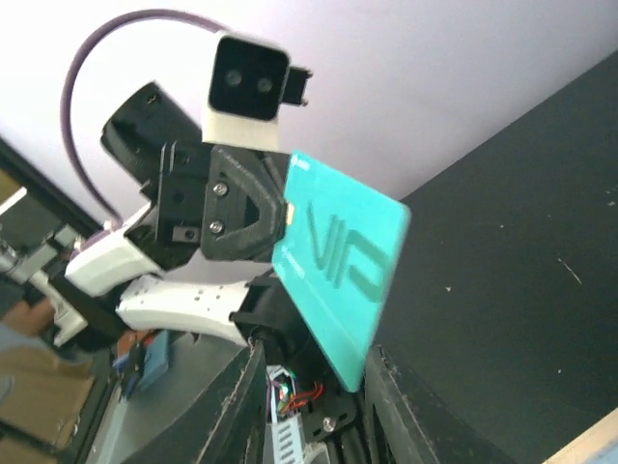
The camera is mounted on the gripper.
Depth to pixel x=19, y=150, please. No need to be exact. Approx. 24 inches.
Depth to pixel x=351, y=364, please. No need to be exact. Approx. 4 inches.
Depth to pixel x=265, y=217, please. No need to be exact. Approx. 7 inches.
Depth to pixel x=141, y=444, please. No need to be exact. Approx. 24 inches.
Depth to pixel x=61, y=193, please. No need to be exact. Approx. 25 inches.
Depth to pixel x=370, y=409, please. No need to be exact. Approx. 4 inches.
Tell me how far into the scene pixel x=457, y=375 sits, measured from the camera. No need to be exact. Approx. 15 inches.
